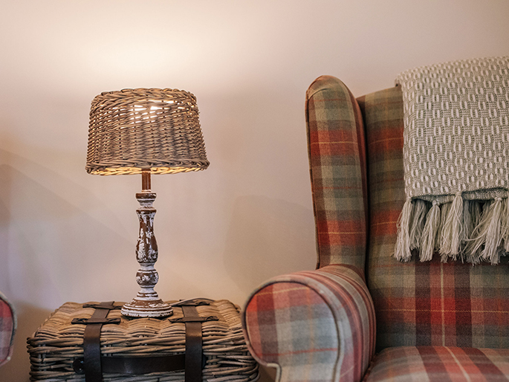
Could you tell me how long the distressed white lamp base seen at x=147, y=261 is in the real world in metres?
0.29
So how far away from us is the distressed white lamp base seen at x=147, y=261 in this picture in metres?
1.69
